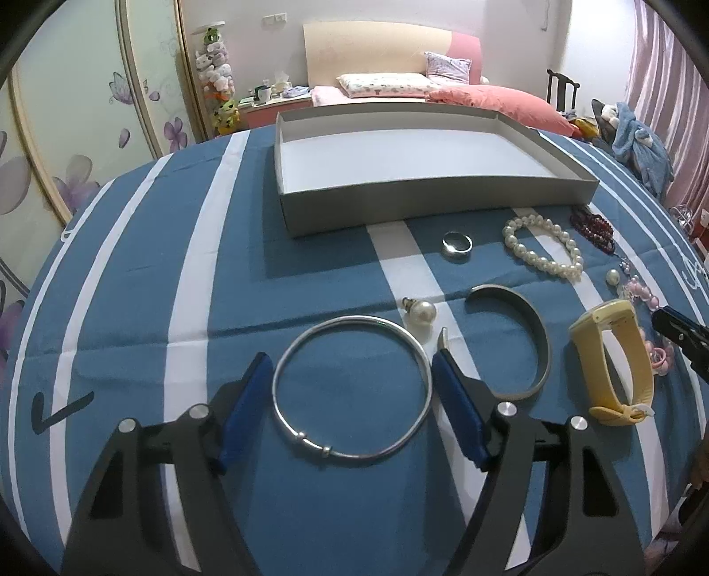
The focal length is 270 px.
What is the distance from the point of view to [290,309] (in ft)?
0.46

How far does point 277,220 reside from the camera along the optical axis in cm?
18.6

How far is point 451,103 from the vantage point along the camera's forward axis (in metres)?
1.08

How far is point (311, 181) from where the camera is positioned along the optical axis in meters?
0.21

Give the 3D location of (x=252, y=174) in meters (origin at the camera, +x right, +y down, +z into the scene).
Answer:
(-0.098, -0.111, 0.234)

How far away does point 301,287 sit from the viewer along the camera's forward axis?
149mm

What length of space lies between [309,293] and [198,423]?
9.5 centimetres

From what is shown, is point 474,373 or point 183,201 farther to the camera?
point 183,201

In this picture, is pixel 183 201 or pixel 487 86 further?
pixel 487 86

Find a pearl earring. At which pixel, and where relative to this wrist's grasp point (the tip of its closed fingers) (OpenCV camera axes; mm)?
[422,313], offset (33, -23, -2)

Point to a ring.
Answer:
(457, 243)

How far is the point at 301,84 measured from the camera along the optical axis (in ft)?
5.27

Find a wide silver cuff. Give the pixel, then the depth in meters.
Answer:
(537, 341), 0.122 meters

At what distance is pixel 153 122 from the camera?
0.90m

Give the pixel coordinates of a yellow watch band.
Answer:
(616, 359)

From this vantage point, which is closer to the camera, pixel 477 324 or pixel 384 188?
pixel 477 324

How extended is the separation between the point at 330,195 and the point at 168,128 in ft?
5.45

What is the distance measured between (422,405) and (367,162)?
0.696 ft

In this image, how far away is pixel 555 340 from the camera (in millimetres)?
123

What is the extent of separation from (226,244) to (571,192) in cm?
30.8

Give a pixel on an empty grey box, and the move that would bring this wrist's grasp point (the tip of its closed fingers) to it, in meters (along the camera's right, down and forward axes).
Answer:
(439, 202), offset (0.059, -0.094, 0.044)

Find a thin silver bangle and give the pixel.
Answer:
[352, 387]

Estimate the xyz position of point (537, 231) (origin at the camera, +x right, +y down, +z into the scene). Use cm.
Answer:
(14.8, -4.6, 18.0)
